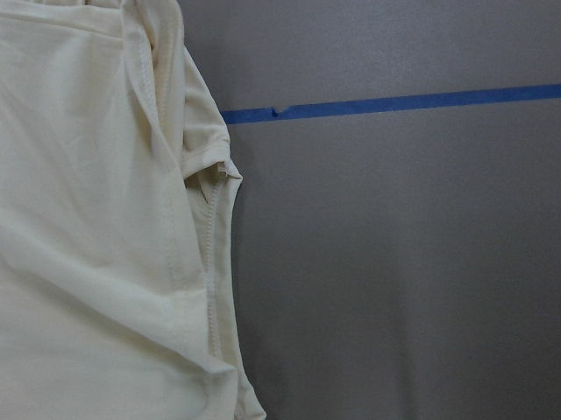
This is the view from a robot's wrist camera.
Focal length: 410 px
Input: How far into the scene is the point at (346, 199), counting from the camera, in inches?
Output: 11 in.
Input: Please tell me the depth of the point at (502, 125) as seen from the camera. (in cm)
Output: 27 cm, roughly.
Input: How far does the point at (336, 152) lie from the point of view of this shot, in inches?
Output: That's 11 in.
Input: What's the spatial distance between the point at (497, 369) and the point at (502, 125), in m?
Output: Around 0.16 m.
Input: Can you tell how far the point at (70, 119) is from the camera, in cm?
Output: 28 cm or so.
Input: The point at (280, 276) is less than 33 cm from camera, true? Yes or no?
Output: yes
